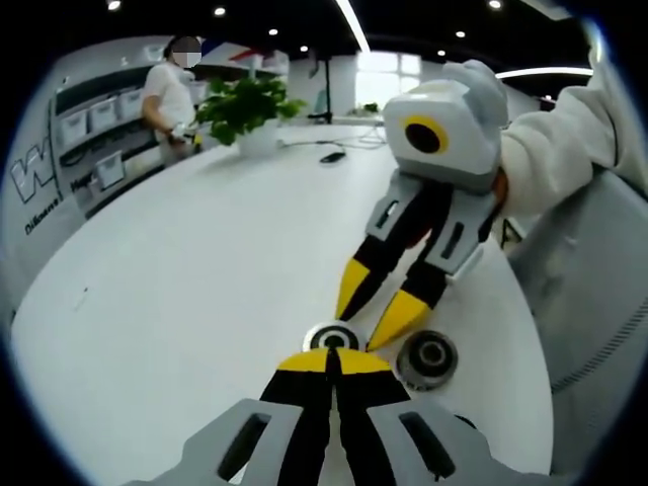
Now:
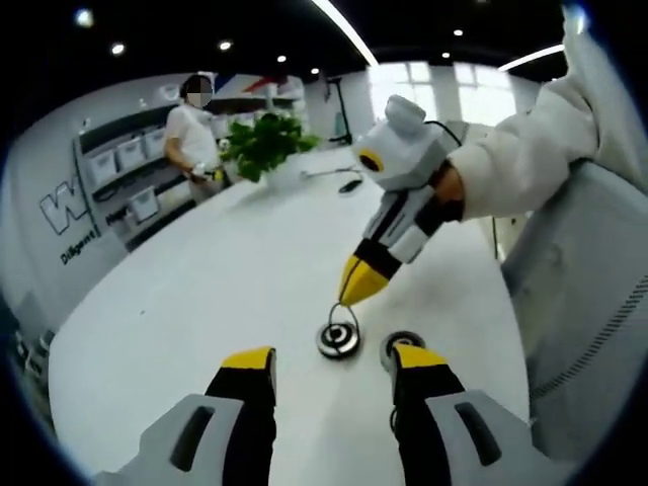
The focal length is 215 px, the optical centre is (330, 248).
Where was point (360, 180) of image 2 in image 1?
[343, 153]
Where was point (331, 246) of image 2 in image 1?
[315, 219]
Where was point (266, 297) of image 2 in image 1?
[231, 278]
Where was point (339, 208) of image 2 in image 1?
[322, 179]
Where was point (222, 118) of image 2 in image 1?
[201, 85]
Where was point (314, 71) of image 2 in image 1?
[303, 48]
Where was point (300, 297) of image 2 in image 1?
[276, 281]
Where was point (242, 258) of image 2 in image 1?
[203, 227]
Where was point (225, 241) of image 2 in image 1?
[186, 207]
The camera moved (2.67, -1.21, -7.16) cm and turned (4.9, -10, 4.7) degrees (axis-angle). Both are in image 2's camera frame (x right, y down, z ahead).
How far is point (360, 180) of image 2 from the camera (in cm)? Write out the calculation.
In image 1: (343, 153)
Lens distortion: too large to triangulate
Depth by eye: about 68.7 cm
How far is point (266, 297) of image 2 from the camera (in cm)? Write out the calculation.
In image 1: (231, 278)
Lens distortion: too large to triangulate
Depth by eye: about 29.2 cm
